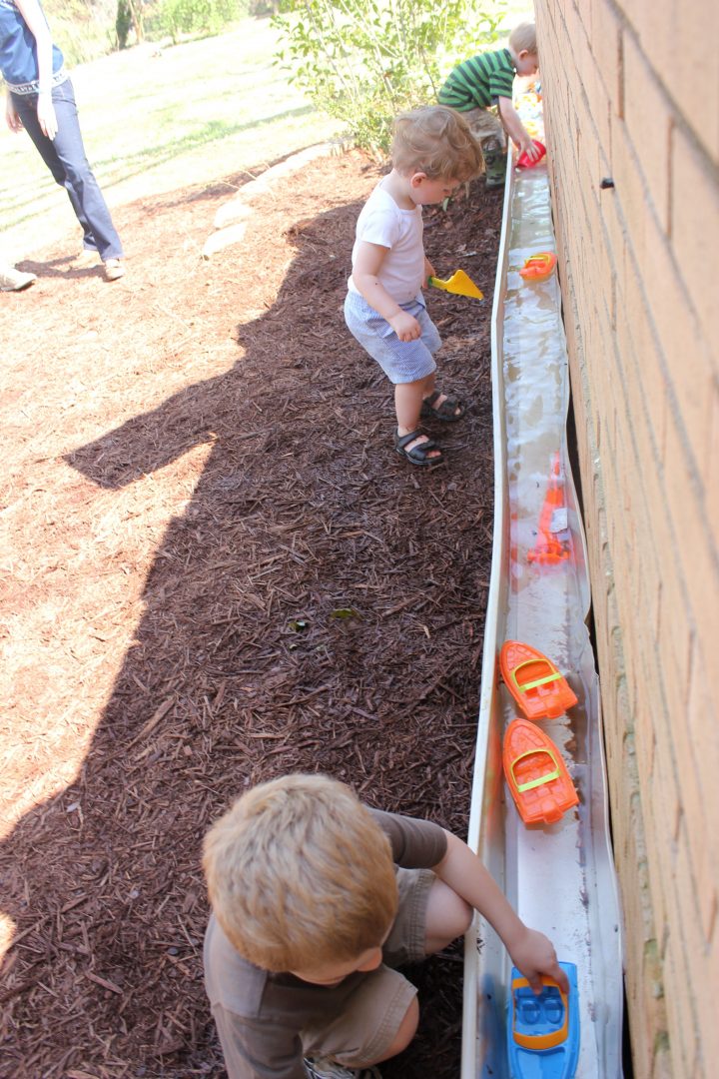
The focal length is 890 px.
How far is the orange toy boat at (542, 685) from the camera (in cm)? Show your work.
Opposite edges: (508, 640), (555, 718)
True span ≈ 25.3 cm
Span in pixels = √((555 - 508)² + (718 - 640)²) = 91 px
Depth = focal length × true span / span in pixels = 890 × 25.3 / 91 = 247.4 cm
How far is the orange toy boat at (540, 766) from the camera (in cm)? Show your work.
Opposite edges: (515, 718), (555, 823)
True span ≈ 28.5 cm
Span in pixels = √((555 - 515)² + (823 - 718)²) = 112 px
Depth = focal length × true span / span in pixels = 890 × 28.5 / 112 = 226.5 cm
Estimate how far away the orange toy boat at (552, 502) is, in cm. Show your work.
Opposite edges: (559, 452), (530, 563)
True span ≈ 39.7 cm
Span in pixels = √((559 - 530)² + (563 - 452)²) = 115 px
Depth = focal length × true span / span in pixels = 890 × 39.7 / 115 = 307.2 cm
